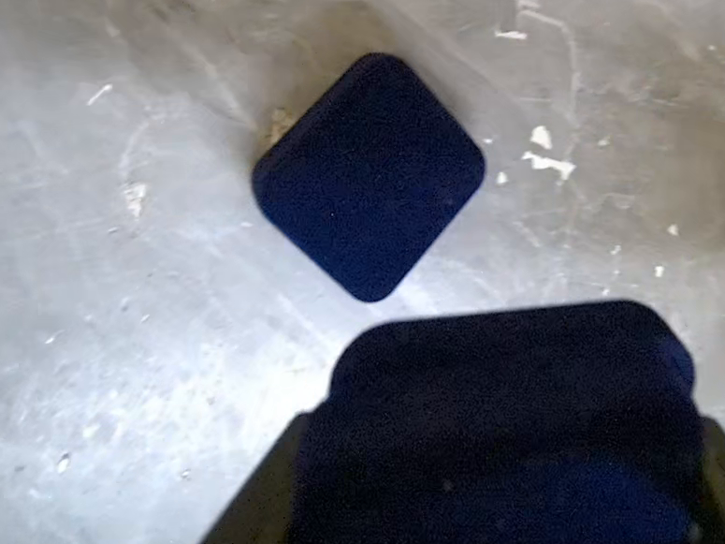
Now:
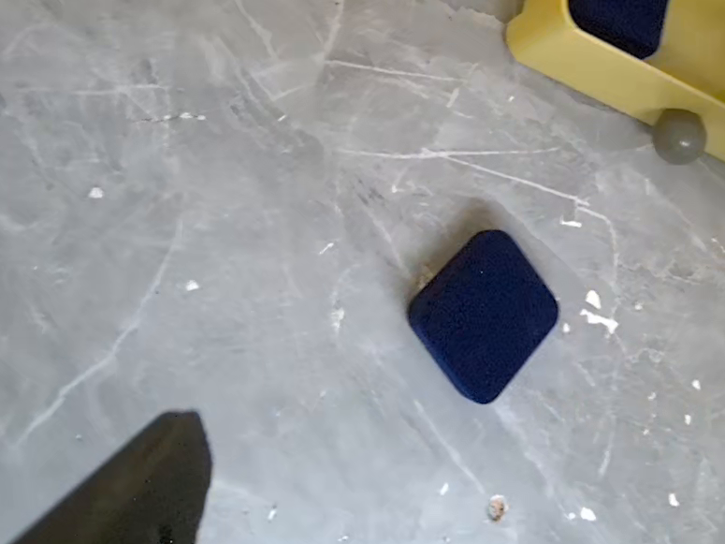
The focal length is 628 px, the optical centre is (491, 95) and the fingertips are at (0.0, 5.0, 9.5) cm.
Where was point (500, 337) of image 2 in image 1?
[394, 215]
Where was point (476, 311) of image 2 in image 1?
[355, 183]
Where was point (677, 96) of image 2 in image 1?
out of view
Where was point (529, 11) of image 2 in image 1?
out of view
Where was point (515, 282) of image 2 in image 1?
[416, 134]
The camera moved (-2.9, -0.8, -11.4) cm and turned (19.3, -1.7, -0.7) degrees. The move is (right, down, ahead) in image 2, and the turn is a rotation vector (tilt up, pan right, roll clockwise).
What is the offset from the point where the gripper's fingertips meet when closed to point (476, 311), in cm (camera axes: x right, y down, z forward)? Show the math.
Same point in image 1: (355, 183)
Lens distortion: small
Corrected for the turn = (355, 183) rotated by (-19.3, 1.7, 0.7) degrees = (358, 416)
Shift in x = 358 − 476 = -118 px
Pixels from centre = 358 − 491 = -133 px
Depth = (focal length × move right − pixels from centre × move ahead) ÷ shift = (628 × (-2.9) − (-133) × (-11.4)) ÷ (-118) = (-1821.2 − 1516.2) ÷ (-118) = -3337.4 ÷ (-118) = 28.3 cm
Right of the camera ≈ -0.7 cm
Down from the camera ≈ 9.1 cm
Offset = (right, down, depth) − fingertips = (-0.7, 9.1, 28.3) − (0.0, 5.0, 9.5) = (-0.7, 4.1, 18.8) cm
If I closed now, would that point be between the fingertips? no
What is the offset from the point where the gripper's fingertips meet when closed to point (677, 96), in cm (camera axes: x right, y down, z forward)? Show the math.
Same point in image 1: out of view, so can't triangulate
Depth ≈ 32.7 cm
Right of the camera = (x − centre x) × depth ÷ focal length = (677 − 491) × 32.7 ÷ 628 = 9.7 cm
Down from the camera = (y − centre y) × depth ÷ focal length = (96 − 95) × 32.7 ÷ 628 = 0.1 cm
Offset = (right, down, depth) − fingertips = (9.7, 0.1, 32.7) − (0.0, 5.0, 9.5) = (9.7, -4.9, 23.2) cm
If I closed now, would that point be between the fingertips? no
